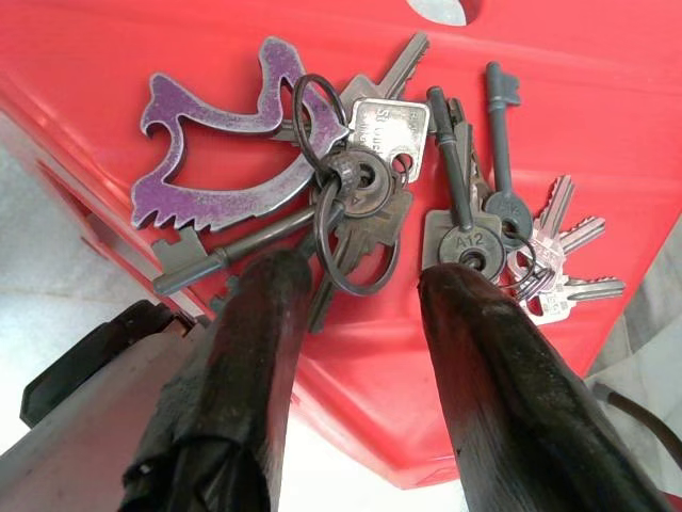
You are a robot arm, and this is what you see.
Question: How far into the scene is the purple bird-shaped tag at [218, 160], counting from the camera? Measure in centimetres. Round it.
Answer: 11 centimetres

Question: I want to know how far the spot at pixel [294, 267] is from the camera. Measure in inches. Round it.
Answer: 4 inches

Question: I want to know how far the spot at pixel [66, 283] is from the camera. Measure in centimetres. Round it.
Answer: 49 centimetres

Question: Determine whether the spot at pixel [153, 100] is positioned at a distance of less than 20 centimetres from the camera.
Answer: yep

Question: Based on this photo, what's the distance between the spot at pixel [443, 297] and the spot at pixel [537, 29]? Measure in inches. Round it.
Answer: 4 inches

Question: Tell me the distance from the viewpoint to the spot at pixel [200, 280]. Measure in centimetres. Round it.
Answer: 11 centimetres

